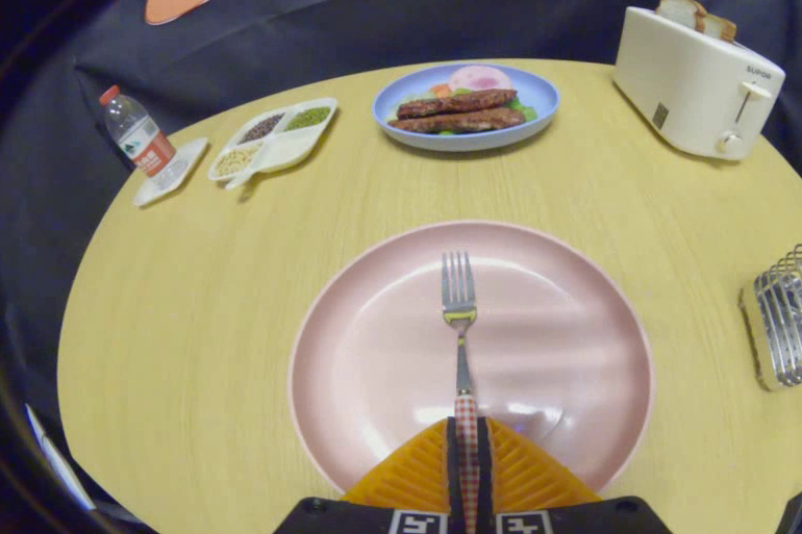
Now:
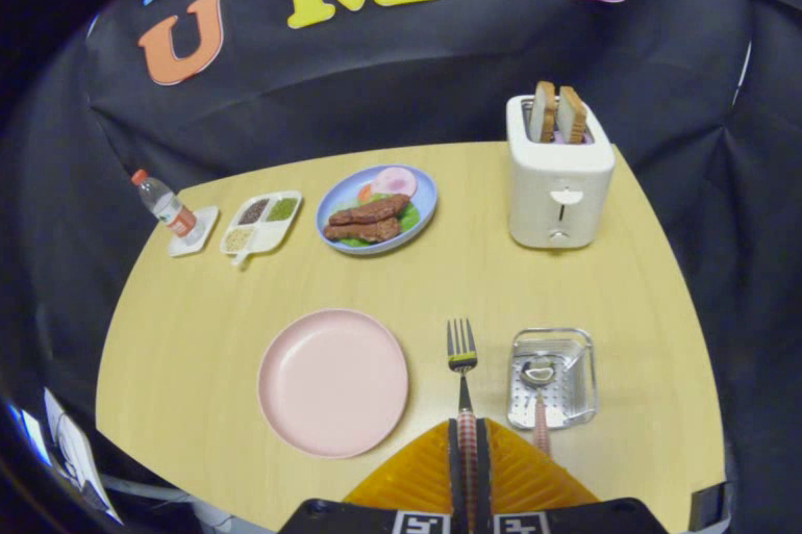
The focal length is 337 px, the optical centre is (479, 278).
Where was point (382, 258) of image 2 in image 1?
[497, 159]
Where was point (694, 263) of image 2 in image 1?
hidden
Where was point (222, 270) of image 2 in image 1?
[211, 204]
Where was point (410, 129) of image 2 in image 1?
[465, 50]
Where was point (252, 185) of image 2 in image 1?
[257, 109]
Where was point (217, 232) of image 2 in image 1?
[205, 161]
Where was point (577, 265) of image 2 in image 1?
[739, 183]
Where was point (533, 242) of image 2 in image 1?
[697, 148]
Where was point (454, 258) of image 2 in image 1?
[606, 162]
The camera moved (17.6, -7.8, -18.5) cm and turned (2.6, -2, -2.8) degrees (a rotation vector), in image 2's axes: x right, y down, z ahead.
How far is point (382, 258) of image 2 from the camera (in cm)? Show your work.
Same point in image 1: (497, 159)
Lens distortion: too large to triangulate
Estimated depth: about 48.3 cm
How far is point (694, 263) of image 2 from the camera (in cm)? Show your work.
Same point in image 1: hidden, so can't triangulate
Estimated depth: about 89.5 cm
